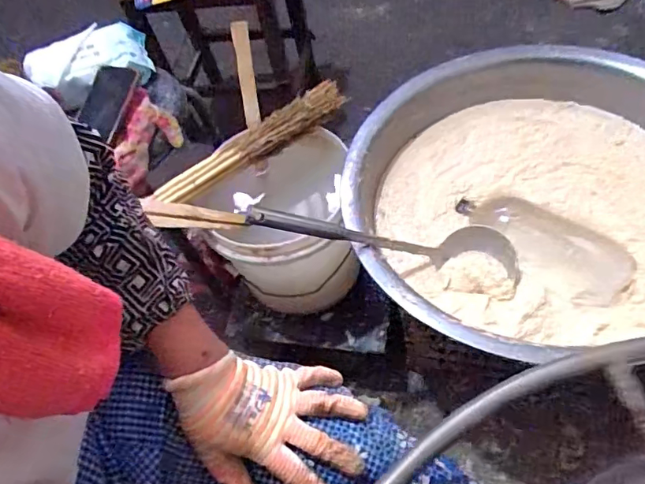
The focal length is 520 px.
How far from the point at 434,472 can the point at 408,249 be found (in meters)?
0.322

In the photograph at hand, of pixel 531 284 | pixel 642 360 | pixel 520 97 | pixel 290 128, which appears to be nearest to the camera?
pixel 642 360

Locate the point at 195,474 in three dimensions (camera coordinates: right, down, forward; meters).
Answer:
(-0.113, 0.208, 0.464)

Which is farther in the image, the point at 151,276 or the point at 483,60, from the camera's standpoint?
the point at 483,60

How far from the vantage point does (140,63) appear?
0.837m

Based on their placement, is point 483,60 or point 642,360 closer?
point 642,360

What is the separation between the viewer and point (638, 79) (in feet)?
2.585

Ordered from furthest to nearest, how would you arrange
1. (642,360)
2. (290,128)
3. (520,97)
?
(520,97), (290,128), (642,360)

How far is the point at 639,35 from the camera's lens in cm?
142.4

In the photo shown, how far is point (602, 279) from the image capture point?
2.201ft

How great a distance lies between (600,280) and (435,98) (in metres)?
0.391

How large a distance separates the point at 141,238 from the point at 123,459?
19.6cm

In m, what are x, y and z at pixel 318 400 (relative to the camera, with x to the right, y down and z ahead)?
(-0.004, 0.143, 0.465)

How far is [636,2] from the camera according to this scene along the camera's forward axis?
1.408 meters

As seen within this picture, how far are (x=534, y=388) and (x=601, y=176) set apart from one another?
1.469 ft

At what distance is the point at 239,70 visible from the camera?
0.844m

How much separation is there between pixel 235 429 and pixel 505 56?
723mm

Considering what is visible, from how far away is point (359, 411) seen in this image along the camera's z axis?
468mm

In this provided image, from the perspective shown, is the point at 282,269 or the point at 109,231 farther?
the point at 282,269

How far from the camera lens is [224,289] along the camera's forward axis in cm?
93.4

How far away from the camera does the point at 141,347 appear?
45.1 centimetres

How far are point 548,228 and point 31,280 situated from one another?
652mm

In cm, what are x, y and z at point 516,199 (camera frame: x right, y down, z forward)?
(28.2, -6.1, 75.3)
